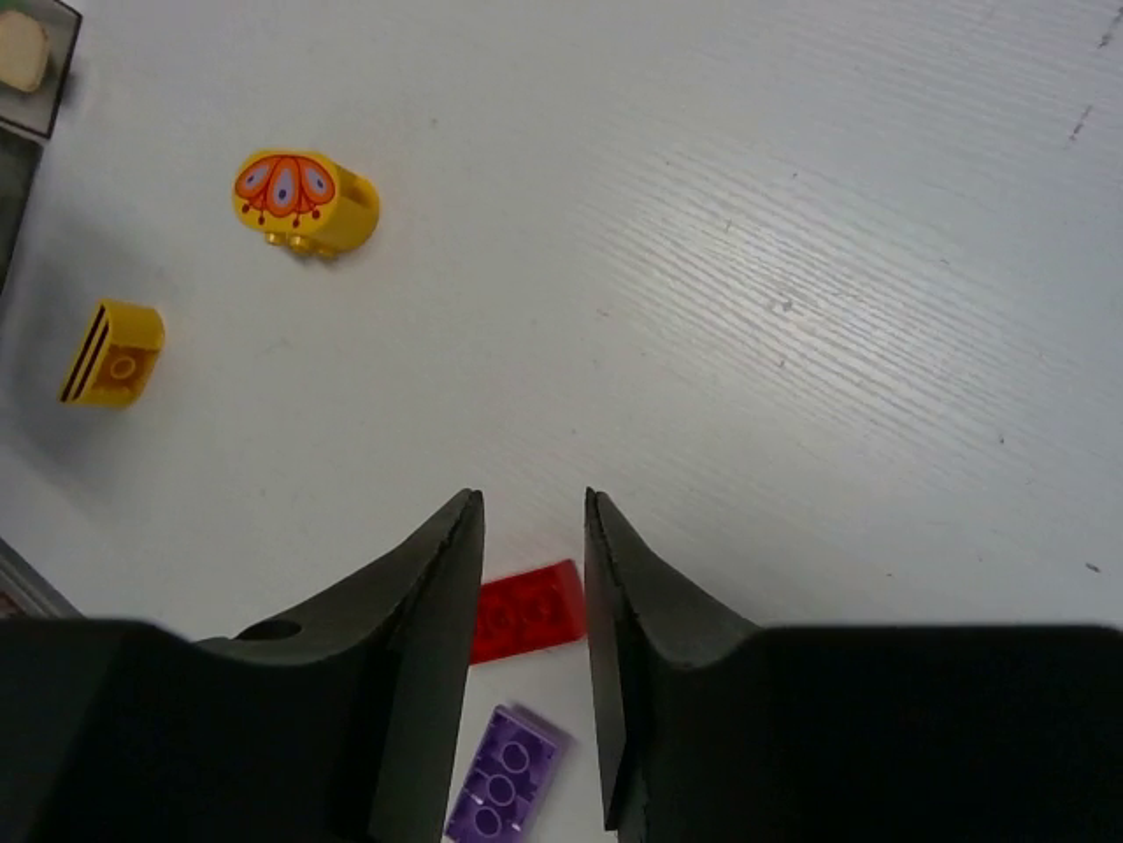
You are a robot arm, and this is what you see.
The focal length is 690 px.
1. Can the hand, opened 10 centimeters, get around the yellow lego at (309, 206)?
yep
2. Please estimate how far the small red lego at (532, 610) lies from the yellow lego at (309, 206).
roughly 20.9 centimeters
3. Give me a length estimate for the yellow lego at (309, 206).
roughly 6.8 centimeters
